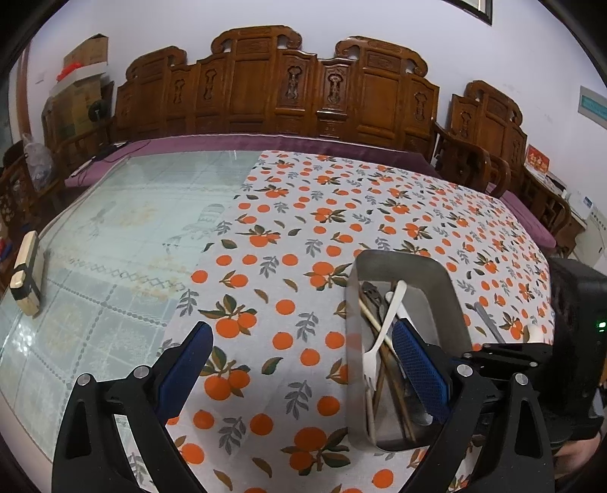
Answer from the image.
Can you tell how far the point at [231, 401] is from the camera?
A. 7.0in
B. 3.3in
A.
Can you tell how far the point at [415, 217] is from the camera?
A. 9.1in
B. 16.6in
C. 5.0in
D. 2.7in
B.
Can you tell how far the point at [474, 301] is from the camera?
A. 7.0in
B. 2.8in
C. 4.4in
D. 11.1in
D.
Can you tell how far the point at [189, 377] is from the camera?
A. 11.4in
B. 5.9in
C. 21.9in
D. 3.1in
D.
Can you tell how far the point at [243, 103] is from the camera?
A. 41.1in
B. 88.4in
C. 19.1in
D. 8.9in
A.
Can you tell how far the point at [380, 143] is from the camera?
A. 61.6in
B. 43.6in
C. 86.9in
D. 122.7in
B.
